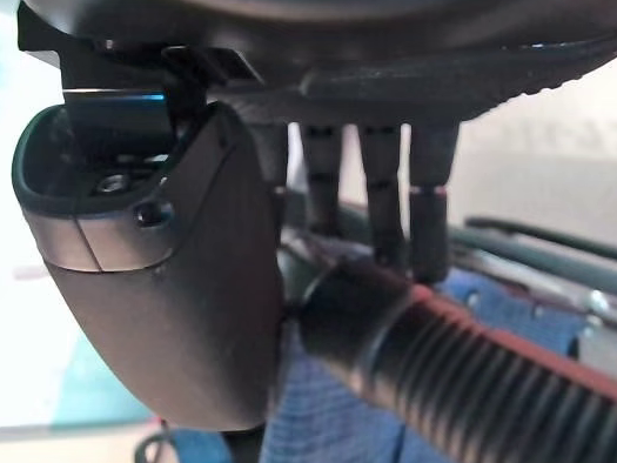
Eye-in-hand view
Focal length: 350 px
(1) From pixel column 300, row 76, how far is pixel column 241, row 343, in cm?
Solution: 5.1 centimetres.
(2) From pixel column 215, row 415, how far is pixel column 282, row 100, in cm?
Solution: 6.6 centimetres.
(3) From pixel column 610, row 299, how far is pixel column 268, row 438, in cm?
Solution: 21.2 centimetres.
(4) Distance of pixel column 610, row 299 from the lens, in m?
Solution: 0.195 metres.
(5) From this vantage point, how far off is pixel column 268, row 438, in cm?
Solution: 9.5 centimetres.
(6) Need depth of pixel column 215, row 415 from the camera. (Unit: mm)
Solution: 74 millimetres.
